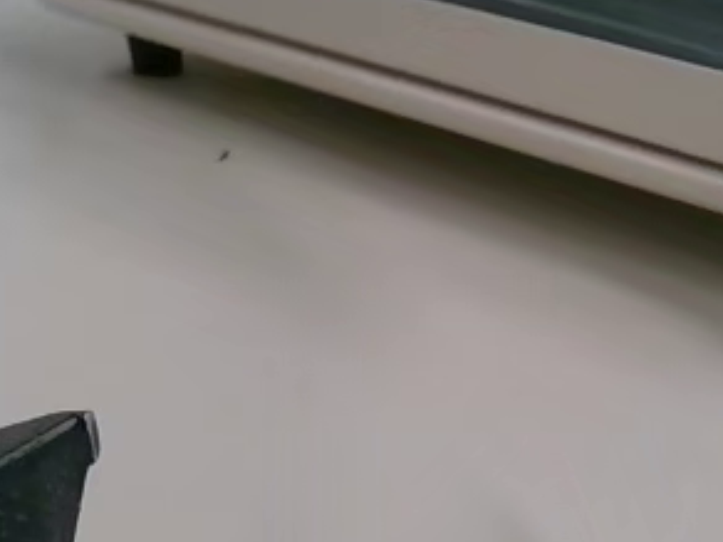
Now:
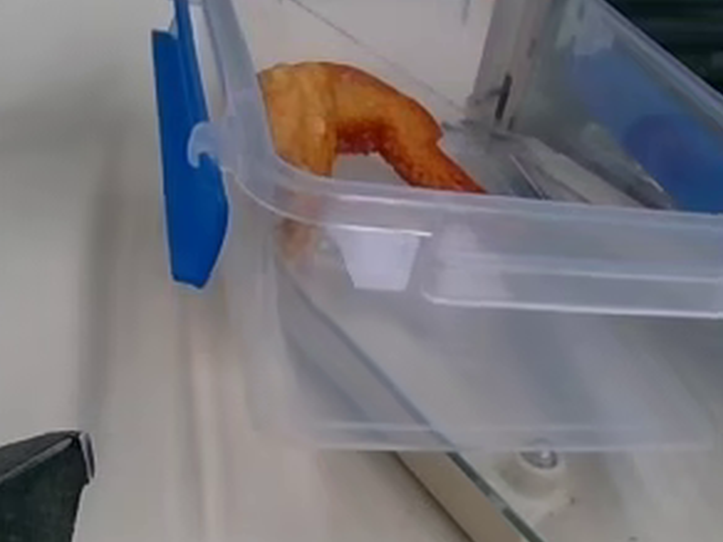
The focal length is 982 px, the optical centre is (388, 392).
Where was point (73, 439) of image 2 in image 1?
on the gripper
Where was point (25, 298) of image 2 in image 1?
out of view
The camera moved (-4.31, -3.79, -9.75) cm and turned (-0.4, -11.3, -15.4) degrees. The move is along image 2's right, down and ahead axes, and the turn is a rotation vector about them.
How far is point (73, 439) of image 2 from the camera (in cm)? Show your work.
Same point in image 1: it moves with the camera, so can't triangulate
Depth by eye ≈ 9.7 cm
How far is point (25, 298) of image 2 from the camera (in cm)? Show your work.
Same point in image 1: out of view, so can't triangulate
Depth by eye ≈ 31.6 cm
